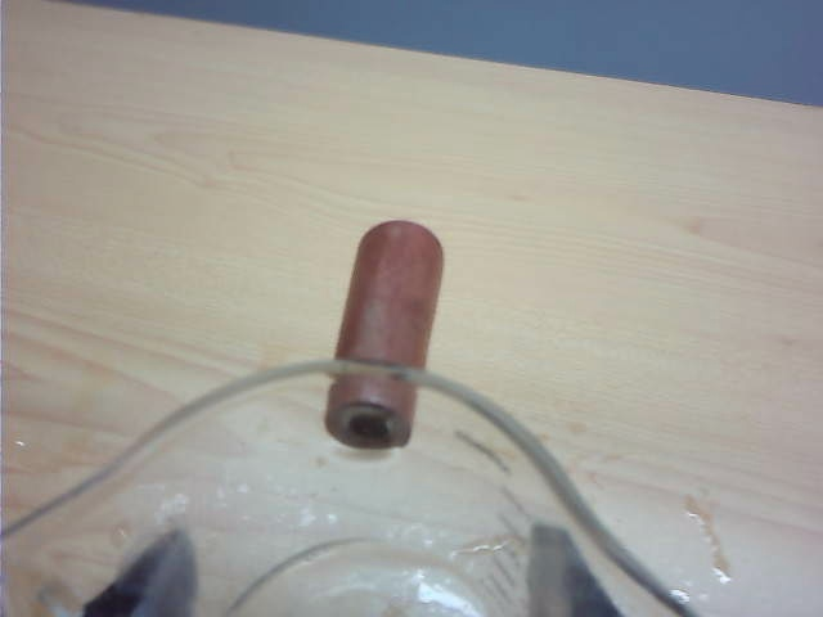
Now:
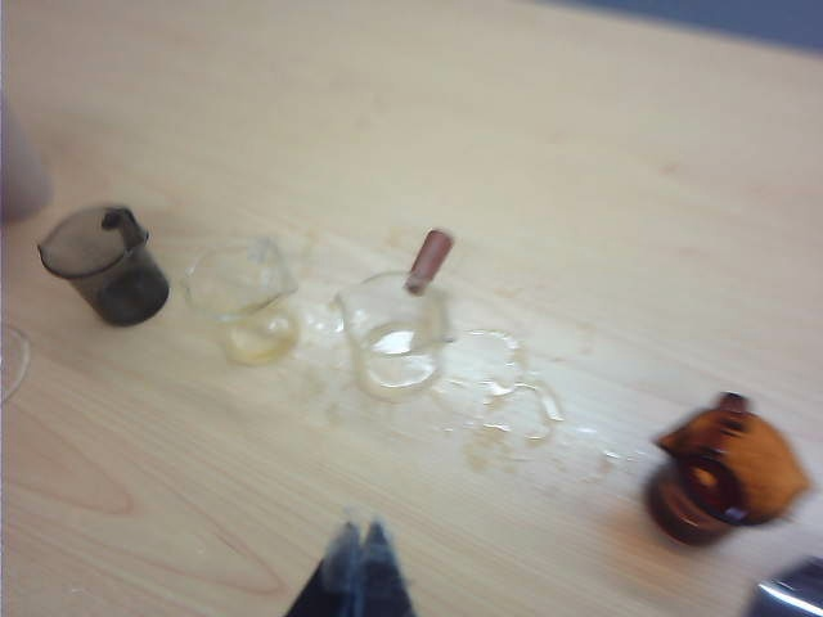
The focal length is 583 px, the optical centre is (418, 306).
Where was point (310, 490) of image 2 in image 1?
out of view
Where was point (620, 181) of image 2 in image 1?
[637, 259]
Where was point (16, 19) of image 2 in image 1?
out of view
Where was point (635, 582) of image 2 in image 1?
out of view
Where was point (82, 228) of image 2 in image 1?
out of view
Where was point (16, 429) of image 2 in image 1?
out of view
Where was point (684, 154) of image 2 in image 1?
[709, 219]
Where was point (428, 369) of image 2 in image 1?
out of view
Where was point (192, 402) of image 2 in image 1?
out of view
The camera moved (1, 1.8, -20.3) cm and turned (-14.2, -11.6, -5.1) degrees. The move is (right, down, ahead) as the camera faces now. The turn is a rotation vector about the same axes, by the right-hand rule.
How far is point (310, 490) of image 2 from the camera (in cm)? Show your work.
Match in image 1: out of view, so can't triangulate
Estimated depth ≈ 33.3 cm
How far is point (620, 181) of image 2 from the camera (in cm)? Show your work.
Match in image 1: (637, 259)
Lens distortion: small
With the camera's turn undone = (637, 259) rotated by (14.2, 11.6, 5.1) degrees = (813, 123)
Disparity in x = 813 − 620 = 193 px
Pixels from centre = 813 − 418 = 395 px
Depth = (focal length × move right − pixels from centre × move ahead) ÷ disparity = (583 × 1 − 395 × (-20.3)) ÷ 193 = (583 − (-8018.5)) ÷ 193 = 8601.5 ÷ 193 = 44.6 cm
